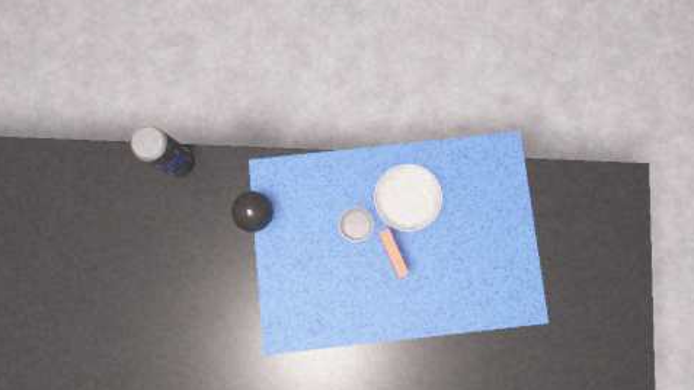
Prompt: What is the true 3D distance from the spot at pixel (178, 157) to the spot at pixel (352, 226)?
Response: approx. 29 cm

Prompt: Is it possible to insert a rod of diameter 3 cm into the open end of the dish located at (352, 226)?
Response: yes

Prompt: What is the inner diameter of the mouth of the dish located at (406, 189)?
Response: approx. 11 cm

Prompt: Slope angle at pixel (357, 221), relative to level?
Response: approx. 1 deg

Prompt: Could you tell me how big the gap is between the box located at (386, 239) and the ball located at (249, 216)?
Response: approx. 17 cm

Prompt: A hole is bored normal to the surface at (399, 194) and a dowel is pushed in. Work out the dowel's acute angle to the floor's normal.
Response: approx. 0 deg

